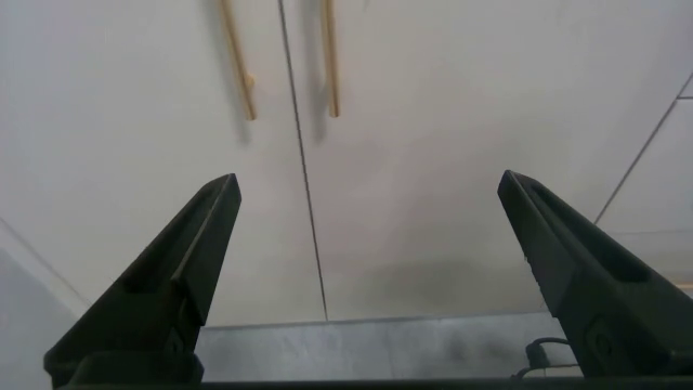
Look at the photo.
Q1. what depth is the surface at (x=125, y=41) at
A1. 11.6 inches

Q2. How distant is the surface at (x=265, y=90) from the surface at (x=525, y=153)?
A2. 11.8 inches

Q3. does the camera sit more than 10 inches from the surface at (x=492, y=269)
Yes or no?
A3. yes

